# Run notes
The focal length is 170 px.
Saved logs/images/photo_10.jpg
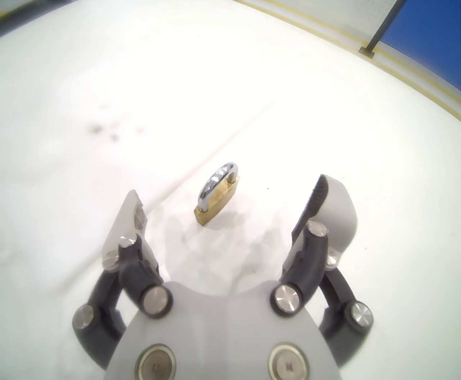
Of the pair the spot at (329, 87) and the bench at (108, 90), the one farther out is the spot at (329, 87).
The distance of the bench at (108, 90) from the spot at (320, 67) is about 30.9 cm.
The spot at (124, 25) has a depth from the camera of 27.9 cm.
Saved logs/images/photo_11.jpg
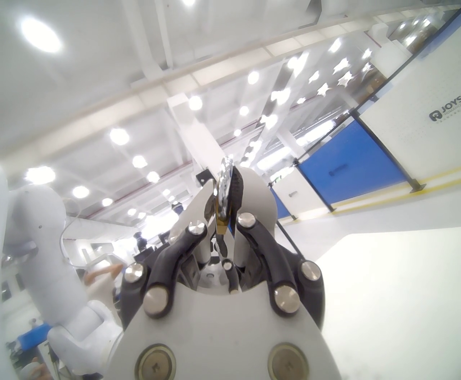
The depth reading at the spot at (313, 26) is 394.7 cm.
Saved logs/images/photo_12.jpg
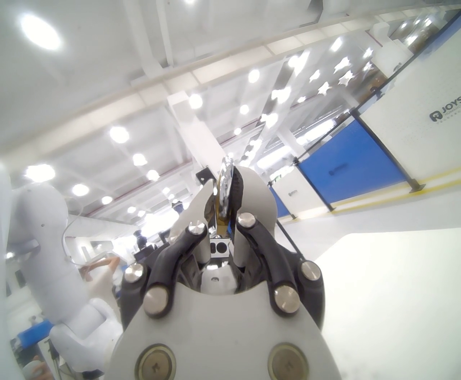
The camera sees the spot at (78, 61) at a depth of 240.0 cm.
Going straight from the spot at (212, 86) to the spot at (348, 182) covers 323.1 cm.
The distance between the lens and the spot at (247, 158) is 689.4 cm.
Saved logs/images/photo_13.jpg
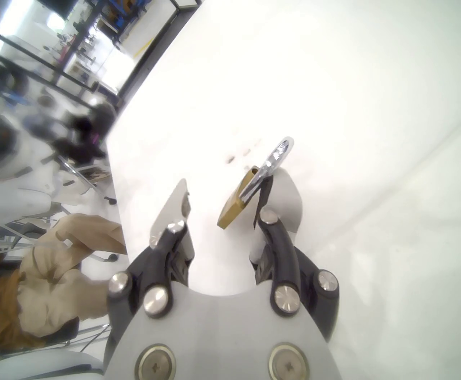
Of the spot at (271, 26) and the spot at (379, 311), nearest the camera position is the spot at (379, 311).
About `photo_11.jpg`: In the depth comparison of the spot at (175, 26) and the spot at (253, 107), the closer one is the spot at (175, 26).
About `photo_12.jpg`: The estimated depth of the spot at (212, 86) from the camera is 371.2 cm.
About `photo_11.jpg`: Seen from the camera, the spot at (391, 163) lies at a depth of 194.1 cm.
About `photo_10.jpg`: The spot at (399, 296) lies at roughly 14.0 cm from the camera.
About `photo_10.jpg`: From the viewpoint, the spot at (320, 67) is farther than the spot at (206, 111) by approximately 5.6 cm.
